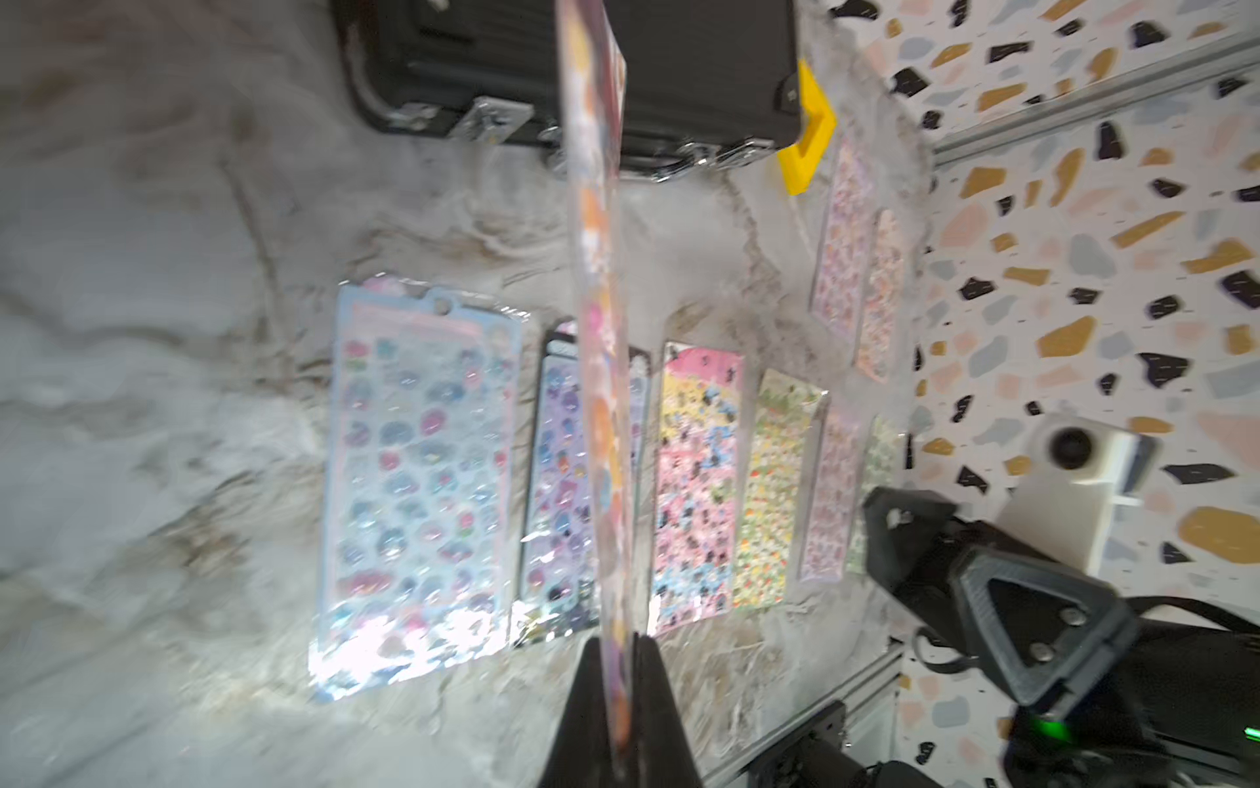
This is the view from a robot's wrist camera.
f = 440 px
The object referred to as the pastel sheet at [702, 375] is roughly 215 mm long.
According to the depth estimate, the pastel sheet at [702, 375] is 364 mm from the camera.
